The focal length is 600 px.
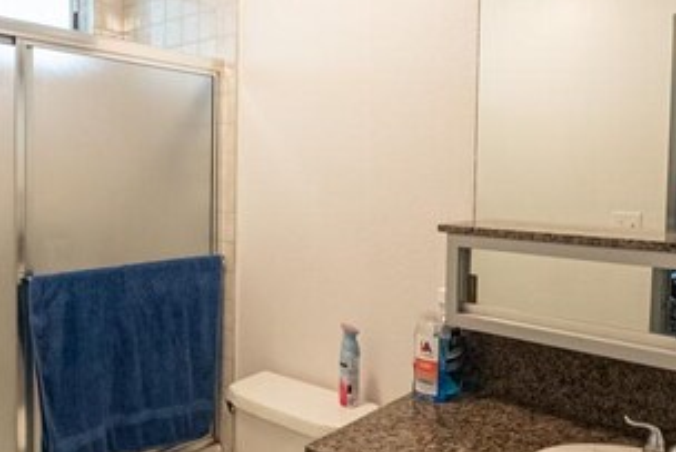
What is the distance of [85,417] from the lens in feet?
5.77

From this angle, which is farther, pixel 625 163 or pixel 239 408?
pixel 239 408

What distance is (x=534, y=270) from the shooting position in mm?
1388

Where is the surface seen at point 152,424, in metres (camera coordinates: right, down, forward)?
(-0.61, 0.64, 1.93)

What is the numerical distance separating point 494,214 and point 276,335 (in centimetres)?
91

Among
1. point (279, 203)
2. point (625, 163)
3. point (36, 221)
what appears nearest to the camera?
point (625, 163)

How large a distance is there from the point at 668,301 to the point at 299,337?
1.12m

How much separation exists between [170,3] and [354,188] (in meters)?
1.17

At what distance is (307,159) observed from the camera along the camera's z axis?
1.94 m

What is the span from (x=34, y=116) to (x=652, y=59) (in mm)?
1574

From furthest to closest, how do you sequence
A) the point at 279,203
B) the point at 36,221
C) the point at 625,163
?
the point at 279,203
the point at 36,221
the point at 625,163

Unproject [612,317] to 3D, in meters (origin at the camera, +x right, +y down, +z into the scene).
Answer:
(0.57, 0.19, 1.29)

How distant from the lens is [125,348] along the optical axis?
6.11 ft

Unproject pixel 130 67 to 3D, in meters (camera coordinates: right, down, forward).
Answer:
(-0.68, -0.52, 1.90)

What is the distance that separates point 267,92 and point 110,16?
3.19ft

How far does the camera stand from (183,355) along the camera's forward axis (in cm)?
201

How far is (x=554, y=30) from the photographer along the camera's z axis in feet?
4.60

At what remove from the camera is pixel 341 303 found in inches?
74.1

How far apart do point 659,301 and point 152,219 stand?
148cm

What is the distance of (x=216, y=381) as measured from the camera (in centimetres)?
218

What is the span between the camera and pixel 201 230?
2164 mm

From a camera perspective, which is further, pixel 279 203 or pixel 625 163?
pixel 279 203
